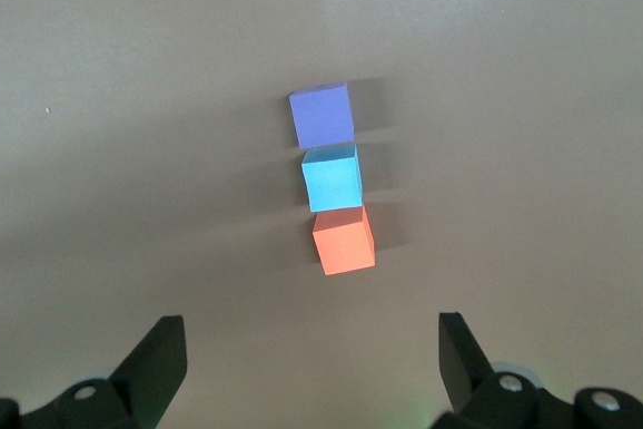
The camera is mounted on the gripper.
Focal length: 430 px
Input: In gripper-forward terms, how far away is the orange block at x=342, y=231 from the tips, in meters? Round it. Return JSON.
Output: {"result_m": 0.34}
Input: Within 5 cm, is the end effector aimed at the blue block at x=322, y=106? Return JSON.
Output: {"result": false}
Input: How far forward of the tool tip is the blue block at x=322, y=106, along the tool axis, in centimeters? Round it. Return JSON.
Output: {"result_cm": 31}
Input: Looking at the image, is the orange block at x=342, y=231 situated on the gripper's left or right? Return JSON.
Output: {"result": "right"}
